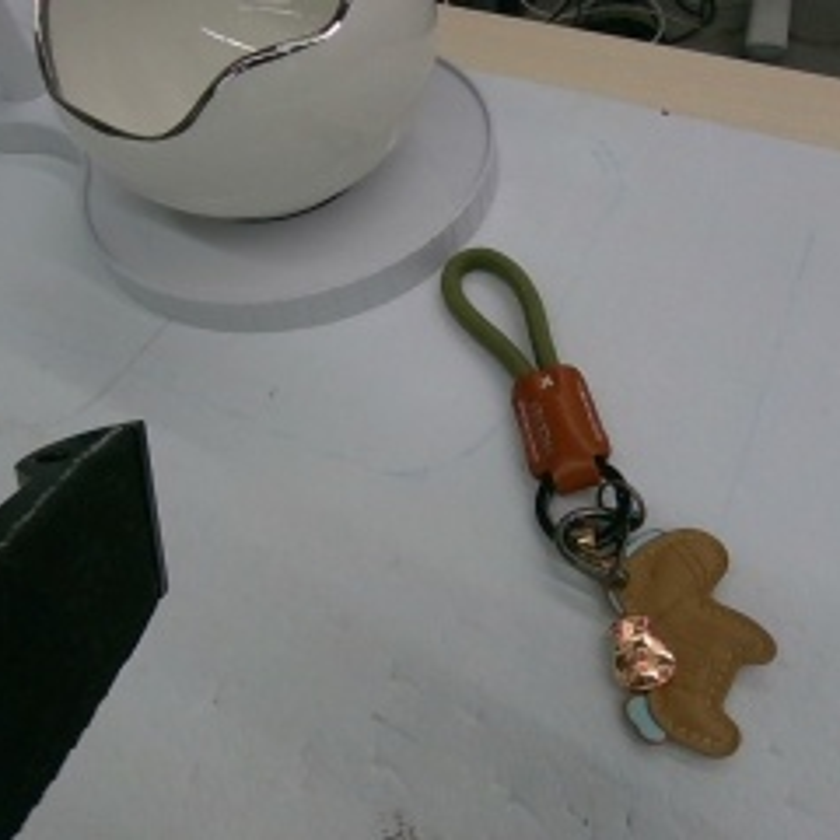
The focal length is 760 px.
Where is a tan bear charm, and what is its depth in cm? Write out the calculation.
Pixel: (687, 638)
Edges: (667, 737), (717, 540)
Span in pixels = √((717 - 667)² + (737 - 540)²) = 203 px
Real span ≈ 5.4 cm
Depth = focal length · real span / span in pixels = 760 · 5.4 / 203 = 20.2 cm
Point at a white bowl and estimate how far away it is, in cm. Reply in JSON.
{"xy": [239, 99], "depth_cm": 21.3}
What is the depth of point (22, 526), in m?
0.066
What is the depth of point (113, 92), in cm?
27.7
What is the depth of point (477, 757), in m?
0.188
